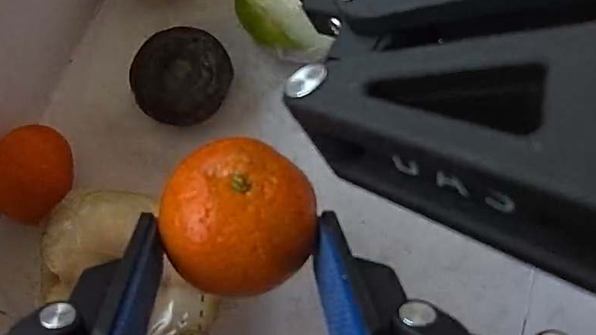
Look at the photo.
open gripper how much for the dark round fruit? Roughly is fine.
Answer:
4cm, roughly.
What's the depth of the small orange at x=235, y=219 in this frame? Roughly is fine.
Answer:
Somewhere near 10cm.
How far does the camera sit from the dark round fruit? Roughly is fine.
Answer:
The dark round fruit sits about 18cm away.
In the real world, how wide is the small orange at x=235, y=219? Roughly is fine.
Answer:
Something like 4cm.
